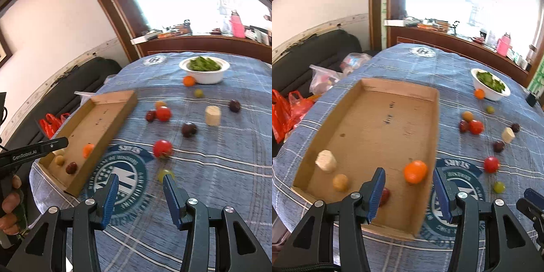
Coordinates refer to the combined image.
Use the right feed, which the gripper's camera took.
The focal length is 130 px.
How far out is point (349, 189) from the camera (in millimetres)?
179

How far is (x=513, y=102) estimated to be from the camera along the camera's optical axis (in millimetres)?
374

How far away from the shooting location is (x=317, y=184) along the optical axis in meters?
0.175

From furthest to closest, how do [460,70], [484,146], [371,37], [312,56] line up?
[371,37] > [312,56] > [460,70] > [484,146]

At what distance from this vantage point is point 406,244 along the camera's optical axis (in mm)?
137

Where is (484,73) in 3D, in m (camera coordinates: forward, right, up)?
(0.347, 0.258, 0.215)

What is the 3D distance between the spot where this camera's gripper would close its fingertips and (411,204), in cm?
8.1

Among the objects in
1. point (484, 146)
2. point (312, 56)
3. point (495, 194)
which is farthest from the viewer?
point (312, 56)

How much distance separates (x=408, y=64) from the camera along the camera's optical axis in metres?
0.432

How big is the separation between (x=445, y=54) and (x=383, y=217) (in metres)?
0.678

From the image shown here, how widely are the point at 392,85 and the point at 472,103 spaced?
223 millimetres

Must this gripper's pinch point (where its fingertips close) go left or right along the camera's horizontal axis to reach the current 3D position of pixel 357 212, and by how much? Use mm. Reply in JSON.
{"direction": "left", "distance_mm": 31}

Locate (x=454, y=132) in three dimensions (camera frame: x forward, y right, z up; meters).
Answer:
(0.262, 0.099, 0.007)

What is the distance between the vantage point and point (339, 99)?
11.58 inches

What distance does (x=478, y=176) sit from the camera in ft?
0.679

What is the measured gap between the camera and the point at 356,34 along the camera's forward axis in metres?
1.001

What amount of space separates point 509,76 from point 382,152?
92.5cm

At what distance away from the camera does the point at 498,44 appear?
1.718ft

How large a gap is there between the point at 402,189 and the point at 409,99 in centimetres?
21.2

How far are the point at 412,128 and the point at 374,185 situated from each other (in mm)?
181

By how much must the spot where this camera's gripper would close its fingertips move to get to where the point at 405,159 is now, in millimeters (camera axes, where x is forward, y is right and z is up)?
(88, -5, -4)

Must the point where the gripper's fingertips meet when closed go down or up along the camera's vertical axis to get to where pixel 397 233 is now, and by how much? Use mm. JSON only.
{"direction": "down", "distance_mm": 89}

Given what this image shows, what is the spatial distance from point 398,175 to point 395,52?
20.95 inches

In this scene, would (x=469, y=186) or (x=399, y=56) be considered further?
(x=399, y=56)

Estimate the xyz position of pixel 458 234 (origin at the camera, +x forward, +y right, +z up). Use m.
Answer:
(0.049, 0.026, -0.051)

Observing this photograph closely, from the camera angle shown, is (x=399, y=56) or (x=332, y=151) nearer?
(x=332, y=151)
